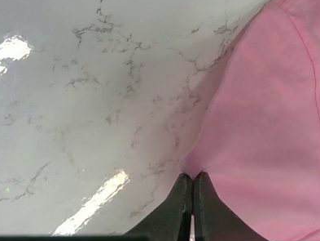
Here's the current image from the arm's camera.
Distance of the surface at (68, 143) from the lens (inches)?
~8.2 in
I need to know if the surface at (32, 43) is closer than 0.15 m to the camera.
No
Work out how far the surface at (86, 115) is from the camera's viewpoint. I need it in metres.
~0.209 m
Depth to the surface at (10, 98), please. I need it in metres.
~0.194 m
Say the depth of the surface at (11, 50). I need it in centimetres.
~19.0 cm
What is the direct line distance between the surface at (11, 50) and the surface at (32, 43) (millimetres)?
~12 mm
